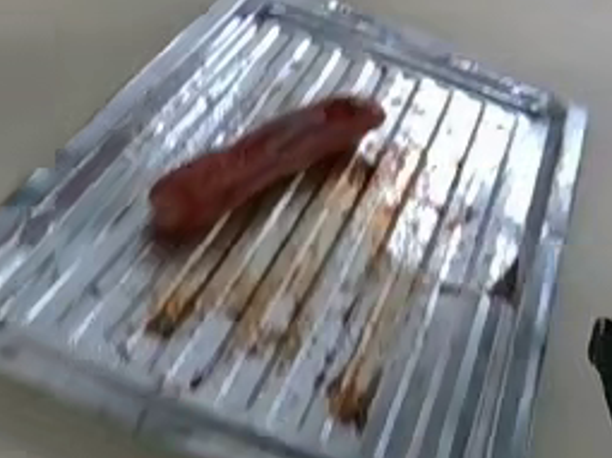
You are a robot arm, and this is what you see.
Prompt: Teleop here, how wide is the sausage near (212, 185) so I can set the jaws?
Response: about 18mm

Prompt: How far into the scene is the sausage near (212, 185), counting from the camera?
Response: about 283mm

